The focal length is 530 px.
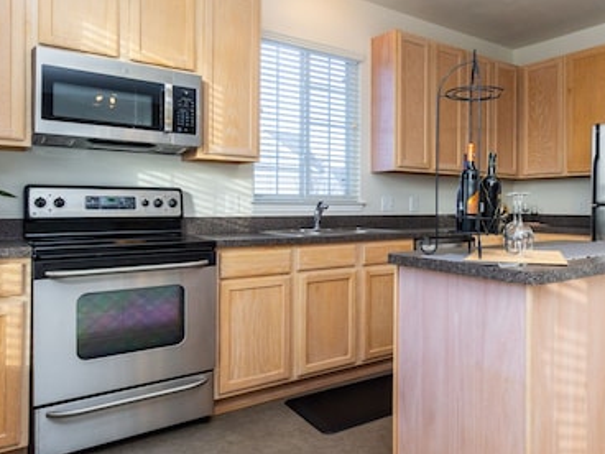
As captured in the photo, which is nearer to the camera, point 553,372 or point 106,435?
point 553,372

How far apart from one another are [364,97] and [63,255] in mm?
2486

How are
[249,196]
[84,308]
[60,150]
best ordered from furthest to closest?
[249,196]
[60,150]
[84,308]

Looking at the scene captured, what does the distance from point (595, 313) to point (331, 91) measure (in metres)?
2.80

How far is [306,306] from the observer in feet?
10.4

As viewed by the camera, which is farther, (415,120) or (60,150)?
(415,120)

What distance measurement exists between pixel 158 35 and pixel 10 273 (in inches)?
56.1

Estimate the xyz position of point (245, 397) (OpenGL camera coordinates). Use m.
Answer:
(-0.30, -0.95, -3.04)

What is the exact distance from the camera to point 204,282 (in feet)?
9.19

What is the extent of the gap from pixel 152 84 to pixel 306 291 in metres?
1.42

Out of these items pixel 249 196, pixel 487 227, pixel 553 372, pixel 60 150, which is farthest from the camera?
pixel 249 196

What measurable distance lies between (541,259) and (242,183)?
233 centimetres

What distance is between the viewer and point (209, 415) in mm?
2839

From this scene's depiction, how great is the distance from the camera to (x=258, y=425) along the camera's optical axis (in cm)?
278

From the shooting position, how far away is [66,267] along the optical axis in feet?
8.06

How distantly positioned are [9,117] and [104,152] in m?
0.54

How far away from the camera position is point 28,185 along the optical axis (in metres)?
2.93

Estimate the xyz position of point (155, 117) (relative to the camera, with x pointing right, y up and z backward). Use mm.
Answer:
(-765, 585, -2949)

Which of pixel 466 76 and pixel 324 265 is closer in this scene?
pixel 324 265

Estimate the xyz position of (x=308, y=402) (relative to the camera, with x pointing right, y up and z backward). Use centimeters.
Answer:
(4, -100, -306)

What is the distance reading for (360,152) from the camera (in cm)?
410

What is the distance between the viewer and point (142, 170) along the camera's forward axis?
10.7 ft

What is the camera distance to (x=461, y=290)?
1.66 m
